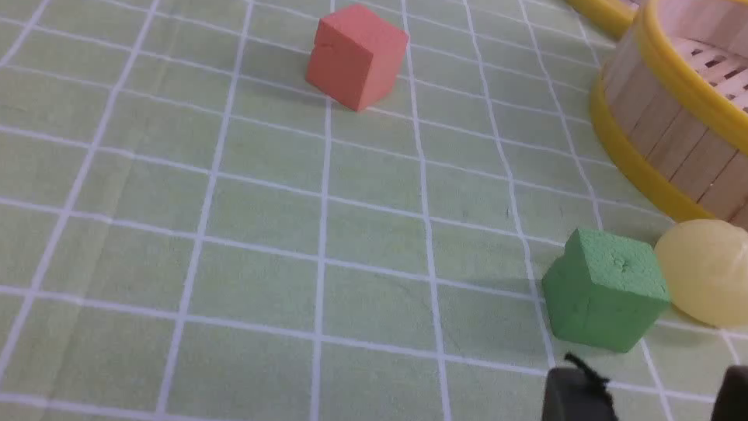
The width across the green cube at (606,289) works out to 2.0 in.
